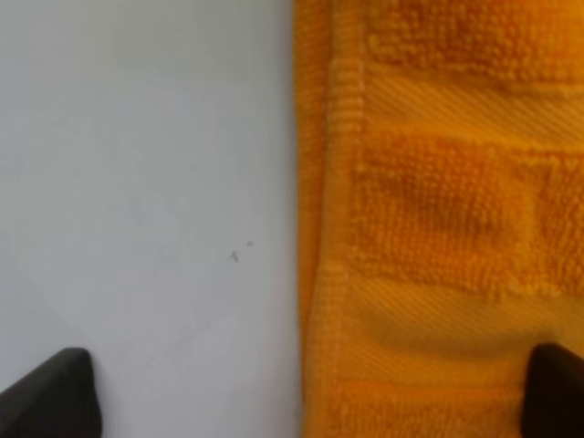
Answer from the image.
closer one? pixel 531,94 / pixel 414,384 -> pixel 531,94
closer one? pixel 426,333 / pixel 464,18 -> pixel 464,18
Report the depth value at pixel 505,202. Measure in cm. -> 9.7 centimeters
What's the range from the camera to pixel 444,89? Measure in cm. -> 9.4 centimeters
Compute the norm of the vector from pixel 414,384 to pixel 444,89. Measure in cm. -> 6.0 centimeters
